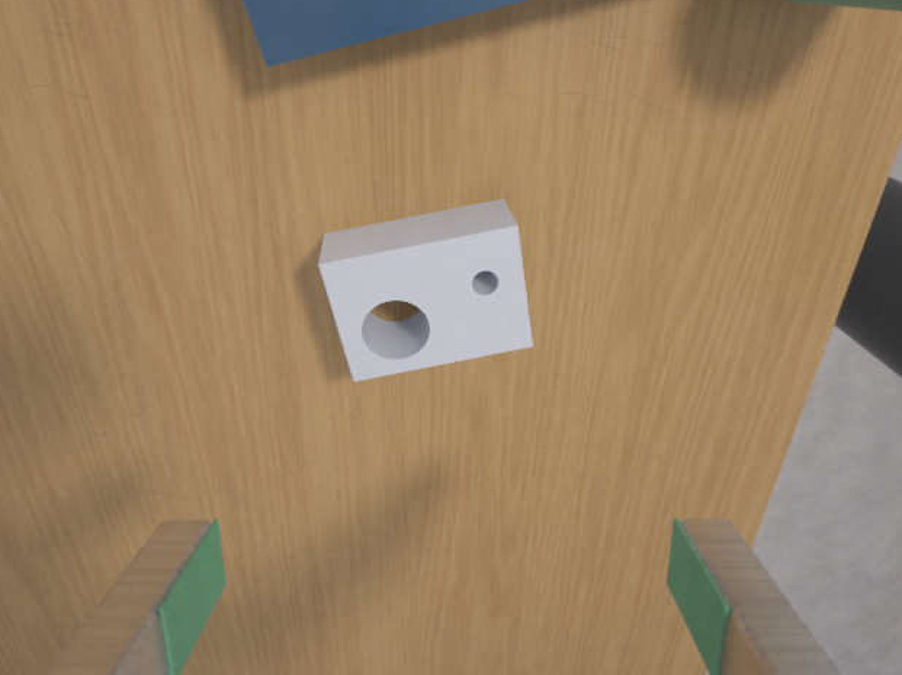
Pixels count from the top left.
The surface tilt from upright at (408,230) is 0 degrees.
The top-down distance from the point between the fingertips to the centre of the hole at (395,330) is 1.0 cm.
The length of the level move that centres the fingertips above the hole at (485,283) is 3.1 cm.
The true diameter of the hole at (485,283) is 0.9 cm.
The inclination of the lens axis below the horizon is 59 degrees.
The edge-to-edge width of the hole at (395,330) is 2.4 cm.
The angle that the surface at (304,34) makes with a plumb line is 90 degrees.
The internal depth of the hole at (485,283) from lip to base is 1.4 cm.
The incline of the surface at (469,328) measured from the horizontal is 0 degrees.
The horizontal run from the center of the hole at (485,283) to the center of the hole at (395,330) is 3.5 cm.
